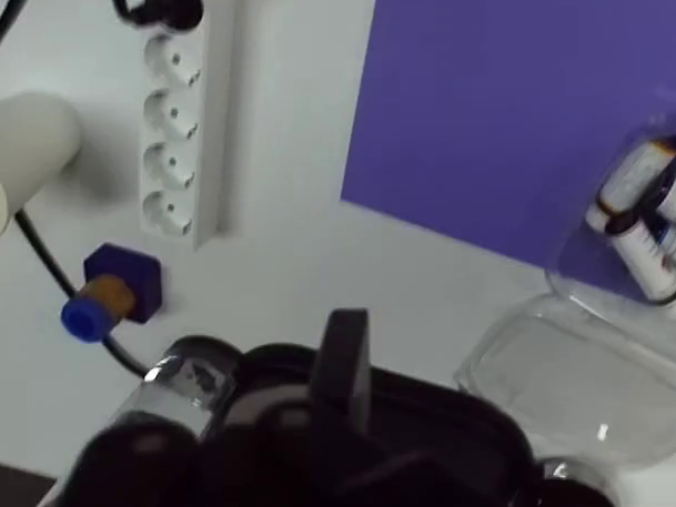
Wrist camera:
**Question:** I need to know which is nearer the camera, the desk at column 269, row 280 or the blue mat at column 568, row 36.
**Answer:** the blue mat

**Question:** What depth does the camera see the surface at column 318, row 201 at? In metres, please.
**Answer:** 0.618 m

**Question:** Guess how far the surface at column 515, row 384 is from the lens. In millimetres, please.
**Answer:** 650 mm

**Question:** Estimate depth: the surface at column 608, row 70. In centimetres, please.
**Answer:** 48.6 cm

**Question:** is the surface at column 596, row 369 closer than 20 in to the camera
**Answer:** no

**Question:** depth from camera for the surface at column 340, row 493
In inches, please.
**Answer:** 3.7 in

